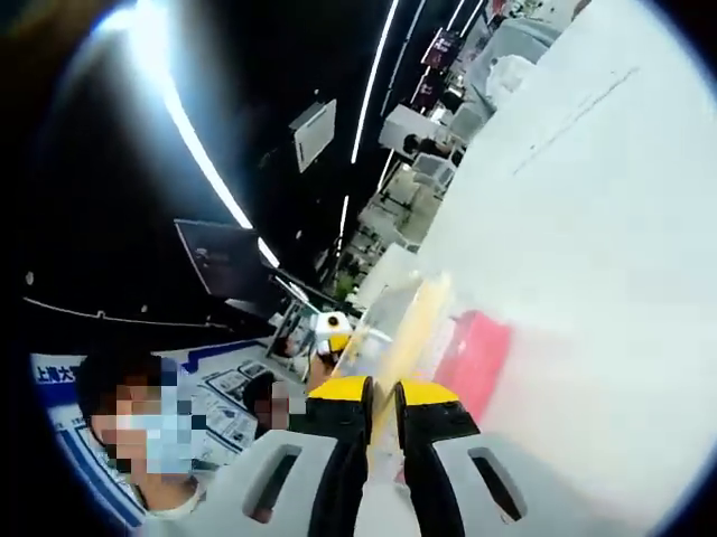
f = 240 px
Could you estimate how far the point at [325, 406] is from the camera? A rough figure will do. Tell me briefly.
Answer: 0.08 m.
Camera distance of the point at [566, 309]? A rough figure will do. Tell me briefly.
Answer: 0.11 m.
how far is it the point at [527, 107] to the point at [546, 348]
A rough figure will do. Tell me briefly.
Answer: Best guess: 0.45 m.
